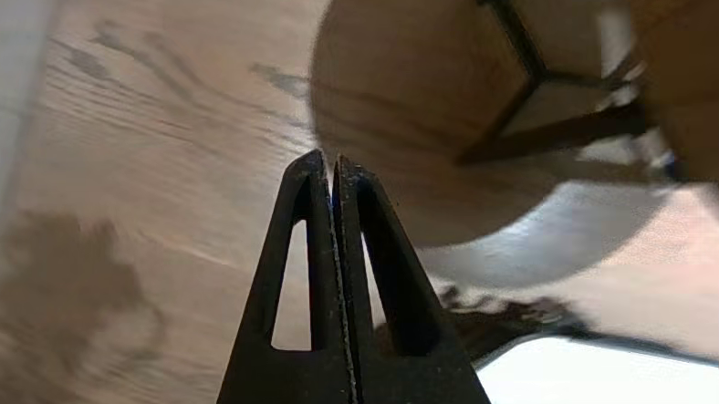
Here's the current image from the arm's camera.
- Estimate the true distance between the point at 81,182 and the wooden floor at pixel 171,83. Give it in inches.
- ~7.2 in.
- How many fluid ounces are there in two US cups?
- 16 fluid ounces
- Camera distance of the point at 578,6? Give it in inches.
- ~33.3 in.
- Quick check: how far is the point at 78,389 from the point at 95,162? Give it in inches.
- ~12.3 in.
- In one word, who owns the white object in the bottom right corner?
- Unknown
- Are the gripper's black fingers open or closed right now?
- Closed, or nearly so
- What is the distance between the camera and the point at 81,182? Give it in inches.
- ~30.3 in.
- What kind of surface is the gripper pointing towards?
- It is pointing towards a light brown surface with a wood-like grain.
